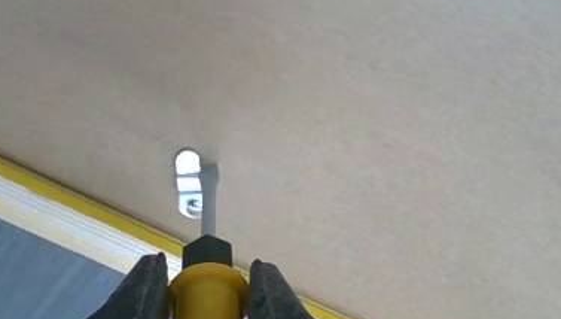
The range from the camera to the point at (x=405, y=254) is 8.7 inches.
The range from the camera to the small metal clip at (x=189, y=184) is 8.0 inches.
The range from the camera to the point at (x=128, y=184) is 8.0 inches.
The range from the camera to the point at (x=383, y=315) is 9.1 inches.
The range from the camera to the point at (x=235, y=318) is 4.7 inches.
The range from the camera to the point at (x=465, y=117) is 7.9 inches.
